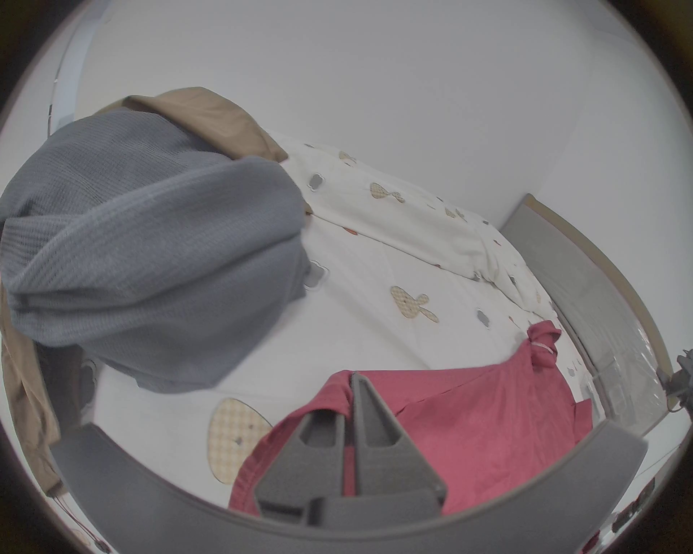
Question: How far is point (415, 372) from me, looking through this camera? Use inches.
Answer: 5.9 in.

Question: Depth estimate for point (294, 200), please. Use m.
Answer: 0.147 m.

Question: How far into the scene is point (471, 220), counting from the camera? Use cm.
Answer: 81.6 cm.

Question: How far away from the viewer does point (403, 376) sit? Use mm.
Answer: 143 mm.

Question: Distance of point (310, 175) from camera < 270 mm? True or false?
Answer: False.

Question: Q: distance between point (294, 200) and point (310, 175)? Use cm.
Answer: 31.1 cm.

